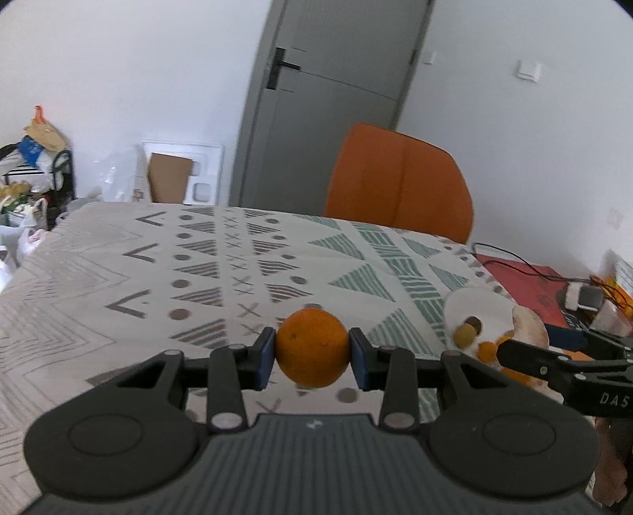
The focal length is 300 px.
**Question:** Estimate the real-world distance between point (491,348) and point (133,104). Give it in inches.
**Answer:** 68.4 inches

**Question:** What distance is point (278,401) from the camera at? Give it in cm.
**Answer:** 20.3 centimetres

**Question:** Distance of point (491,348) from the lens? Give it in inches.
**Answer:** 10.0 inches

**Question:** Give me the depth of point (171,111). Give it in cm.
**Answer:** 127.3 centimetres

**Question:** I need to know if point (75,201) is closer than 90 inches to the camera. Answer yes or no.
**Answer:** Yes

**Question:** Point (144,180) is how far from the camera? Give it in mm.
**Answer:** 1316 millimetres

